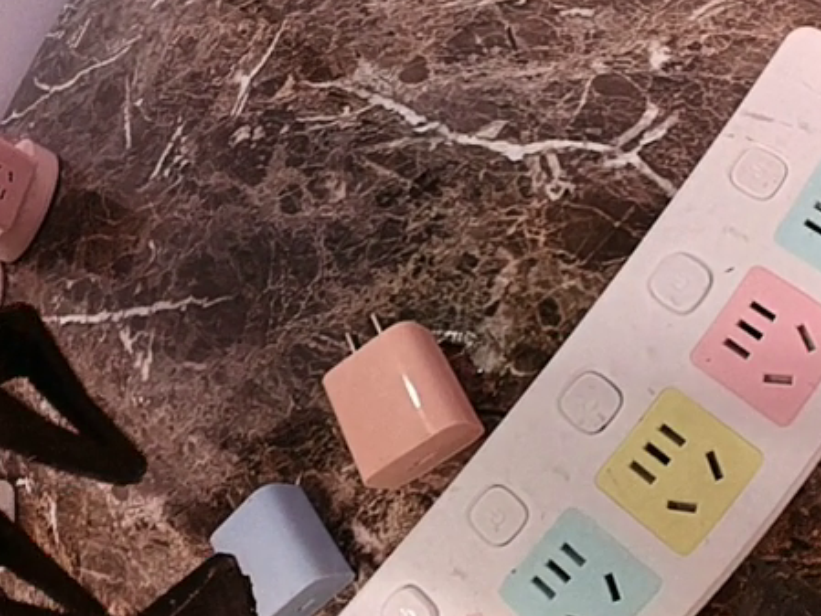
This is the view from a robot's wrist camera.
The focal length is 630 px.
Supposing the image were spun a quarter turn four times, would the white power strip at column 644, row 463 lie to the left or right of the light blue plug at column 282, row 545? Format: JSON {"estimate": "right"}
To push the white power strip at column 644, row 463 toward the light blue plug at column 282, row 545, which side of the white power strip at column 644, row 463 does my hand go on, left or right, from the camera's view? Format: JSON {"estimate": "right"}
